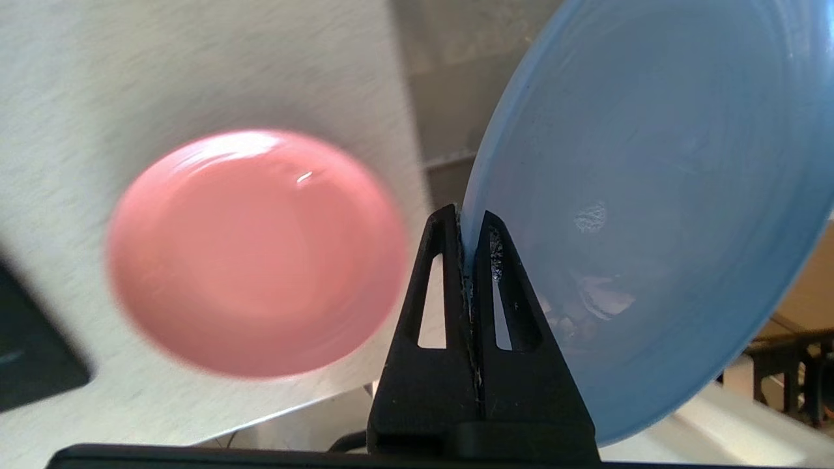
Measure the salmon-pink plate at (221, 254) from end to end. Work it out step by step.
Physical span ≈ 20.1 cm
Edges: (108, 254), (408, 254)
Apparent span = 408 − 108 = 300 px
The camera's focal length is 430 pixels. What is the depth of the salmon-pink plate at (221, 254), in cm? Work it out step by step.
Distance from the camera = focal length × physical span / apparent span = 430 × 20.1 / 300 = 28.8 cm
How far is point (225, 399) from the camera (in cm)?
36.2
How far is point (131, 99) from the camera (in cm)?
25.8
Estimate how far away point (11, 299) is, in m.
0.286
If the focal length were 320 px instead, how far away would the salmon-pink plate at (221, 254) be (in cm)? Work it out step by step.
Distance from the camera = focal length × physical span / apparent span = 320 × 20.1 / 300 = 21.4 cm
